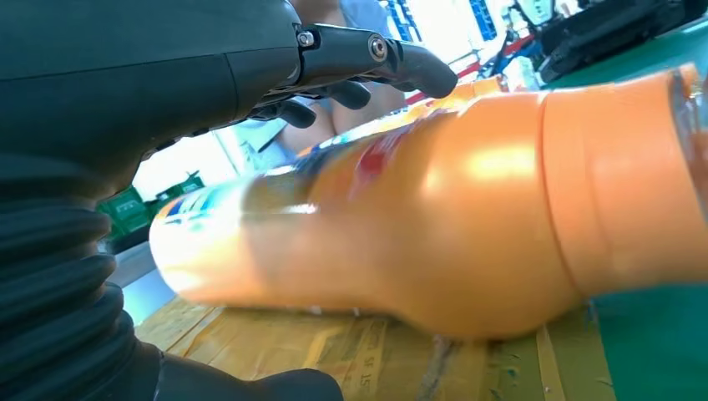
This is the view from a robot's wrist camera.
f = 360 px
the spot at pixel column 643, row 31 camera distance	568 mm
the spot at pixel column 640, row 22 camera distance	564 mm
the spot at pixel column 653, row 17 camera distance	560 mm
